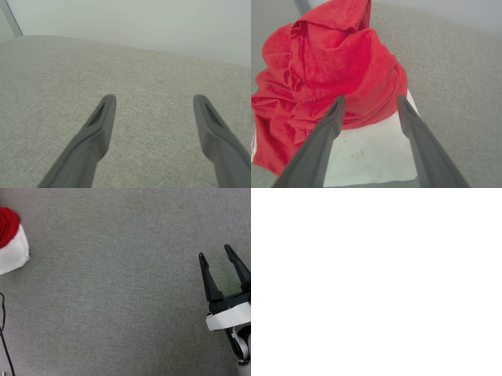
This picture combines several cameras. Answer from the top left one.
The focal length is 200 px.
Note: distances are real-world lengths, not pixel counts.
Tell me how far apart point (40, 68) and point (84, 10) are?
35.2 centimetres

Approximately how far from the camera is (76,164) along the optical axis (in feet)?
0.239

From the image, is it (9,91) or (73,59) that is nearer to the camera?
(9,91)

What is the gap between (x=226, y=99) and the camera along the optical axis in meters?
0.210

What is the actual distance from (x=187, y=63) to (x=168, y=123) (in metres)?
0.142

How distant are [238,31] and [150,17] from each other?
21.6cm

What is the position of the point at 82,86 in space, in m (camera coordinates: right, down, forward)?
(-0.058, -0.010, 0.278)

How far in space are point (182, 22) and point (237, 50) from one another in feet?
0.471

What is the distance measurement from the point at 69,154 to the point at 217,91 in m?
0.199

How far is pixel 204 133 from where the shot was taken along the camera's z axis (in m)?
0.080

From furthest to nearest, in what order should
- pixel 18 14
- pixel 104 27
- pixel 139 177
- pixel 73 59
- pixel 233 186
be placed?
pixel 18 14
pixel 104 27
pixel 73 59
pixel 139 177
pixel 233 186

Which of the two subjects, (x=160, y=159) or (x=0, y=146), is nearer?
(x=160, y=159)

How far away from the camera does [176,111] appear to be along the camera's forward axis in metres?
0.206

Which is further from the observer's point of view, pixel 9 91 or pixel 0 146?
pixel 9 91

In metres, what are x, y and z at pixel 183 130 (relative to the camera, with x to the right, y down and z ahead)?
(0.056, 0.035, 0.184)

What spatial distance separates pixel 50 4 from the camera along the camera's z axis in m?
0.704

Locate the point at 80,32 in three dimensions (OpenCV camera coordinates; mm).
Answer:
(-151, -212, 692)

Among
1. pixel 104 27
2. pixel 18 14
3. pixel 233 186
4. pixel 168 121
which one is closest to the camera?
pixel 233 186

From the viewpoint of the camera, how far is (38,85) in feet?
0.985

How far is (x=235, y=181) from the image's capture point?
60 millimetres

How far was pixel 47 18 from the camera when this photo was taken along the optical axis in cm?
76.2

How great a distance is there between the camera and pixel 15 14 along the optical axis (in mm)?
886

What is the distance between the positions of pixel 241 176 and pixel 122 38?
567 mm
